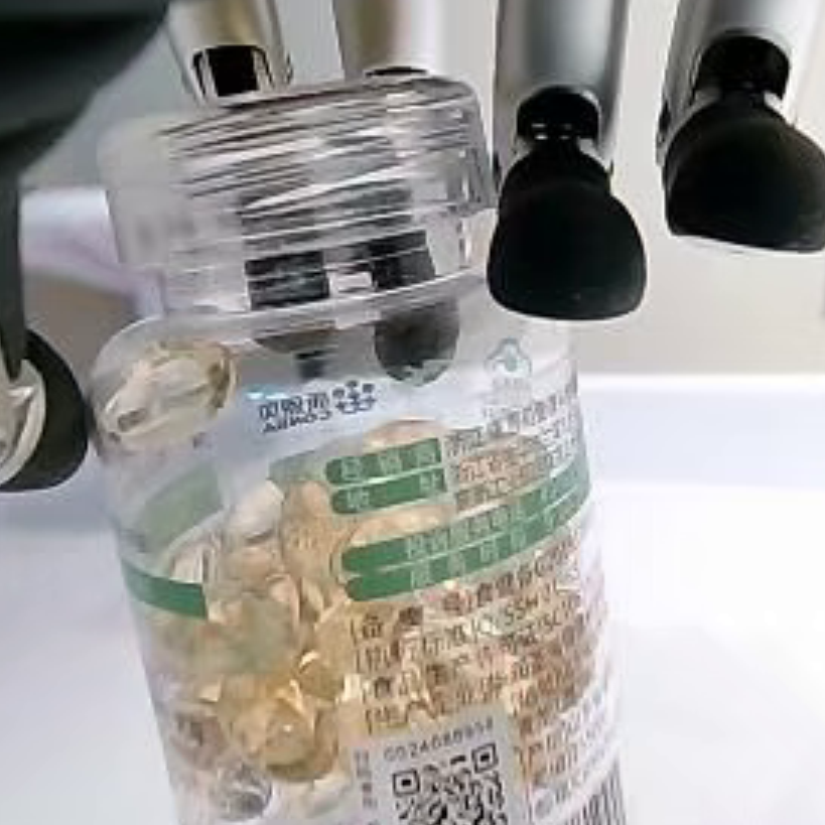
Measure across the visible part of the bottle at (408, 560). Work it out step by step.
True size ≈ 4.5 cm
Edges: (135, 612), (589, 527)
Size in pixels = √((589 − 135)² + (612 − 527)²) = 462 px
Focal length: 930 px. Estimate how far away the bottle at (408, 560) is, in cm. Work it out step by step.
Depth = focal length × true size ÷ size in pixels = 930 × 4.5 ÷ 462 = 9.1 cm
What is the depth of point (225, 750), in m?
0.090
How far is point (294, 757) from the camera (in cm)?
8.9
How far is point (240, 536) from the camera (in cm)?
8.5
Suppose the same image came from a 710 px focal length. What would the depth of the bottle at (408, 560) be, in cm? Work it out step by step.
Depth = focal length × true size ÷ size in pixels = 710 × 4.5 ÷ 462 = 6.9 cm
